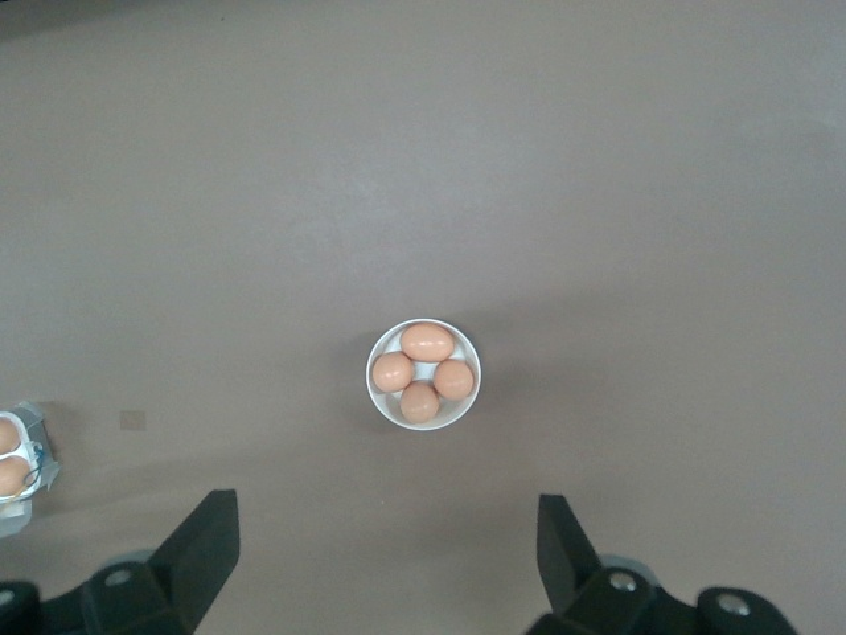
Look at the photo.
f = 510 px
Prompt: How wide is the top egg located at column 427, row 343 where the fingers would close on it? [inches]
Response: That'd be about 2.2 in.

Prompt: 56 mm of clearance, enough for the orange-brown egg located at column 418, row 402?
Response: Yes

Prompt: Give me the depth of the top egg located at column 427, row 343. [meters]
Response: Looks like 0.534 m.

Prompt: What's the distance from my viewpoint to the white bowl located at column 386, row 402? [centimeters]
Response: It's roughly 54.7 cm from the lens.

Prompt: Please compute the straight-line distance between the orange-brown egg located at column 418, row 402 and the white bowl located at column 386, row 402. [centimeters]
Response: About 3.6 cm.

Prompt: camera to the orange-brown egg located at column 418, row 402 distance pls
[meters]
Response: About 0.534 m.

